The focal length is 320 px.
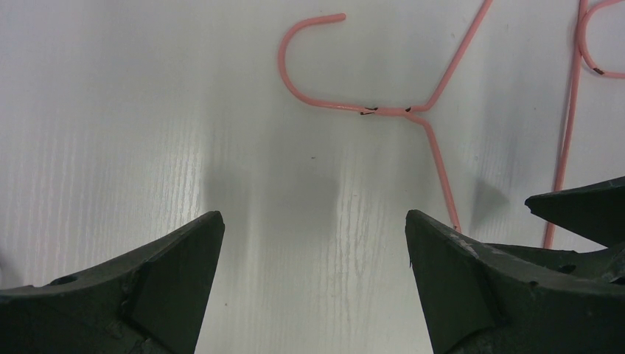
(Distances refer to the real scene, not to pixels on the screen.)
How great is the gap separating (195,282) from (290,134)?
0.361 feet

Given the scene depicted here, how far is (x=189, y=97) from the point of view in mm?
186

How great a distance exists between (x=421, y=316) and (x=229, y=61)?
213 mm

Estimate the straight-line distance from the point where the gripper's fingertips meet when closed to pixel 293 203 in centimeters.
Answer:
5.4

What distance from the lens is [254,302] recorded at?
0.661 feet

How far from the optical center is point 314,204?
20.4 centimetres

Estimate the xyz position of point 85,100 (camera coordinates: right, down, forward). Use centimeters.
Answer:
(-13.0, -4.3, 17.6)

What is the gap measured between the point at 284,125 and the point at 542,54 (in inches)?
7.67

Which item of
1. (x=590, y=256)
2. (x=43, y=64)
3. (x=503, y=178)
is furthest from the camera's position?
(x=503, y=178)

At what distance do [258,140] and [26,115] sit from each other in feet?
0.409

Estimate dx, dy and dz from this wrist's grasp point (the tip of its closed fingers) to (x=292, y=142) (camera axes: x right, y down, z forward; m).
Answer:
(-0.013, -0.041, 0.050)

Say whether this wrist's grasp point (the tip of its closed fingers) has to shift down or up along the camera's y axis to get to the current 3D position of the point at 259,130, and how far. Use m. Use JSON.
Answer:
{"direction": "up", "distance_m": 0.047}

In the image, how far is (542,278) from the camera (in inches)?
2.81

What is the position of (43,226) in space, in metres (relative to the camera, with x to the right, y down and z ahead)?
(-0.153, 0.027, 0.176)

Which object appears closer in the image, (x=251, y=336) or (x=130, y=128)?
(x=130, y=128)

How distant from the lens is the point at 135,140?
0.182 m

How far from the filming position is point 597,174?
245mm

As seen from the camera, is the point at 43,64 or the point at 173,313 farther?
the point at 43,64

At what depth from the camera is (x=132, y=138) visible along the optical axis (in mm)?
182

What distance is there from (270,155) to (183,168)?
5.2 cm

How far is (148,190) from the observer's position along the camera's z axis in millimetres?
185

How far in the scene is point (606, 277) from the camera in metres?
0.112

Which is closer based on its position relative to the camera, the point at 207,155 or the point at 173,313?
the point at 173,313

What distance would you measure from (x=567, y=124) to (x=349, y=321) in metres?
0.217

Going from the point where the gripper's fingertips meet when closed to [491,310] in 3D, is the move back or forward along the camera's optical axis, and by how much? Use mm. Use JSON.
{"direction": "back", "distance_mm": 72}

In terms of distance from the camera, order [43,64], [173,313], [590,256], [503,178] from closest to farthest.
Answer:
[173,313] < [590,256] < [43,64] < [503,178]

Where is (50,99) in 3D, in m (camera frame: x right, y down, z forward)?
(-0.147, -0.043, 0.173)
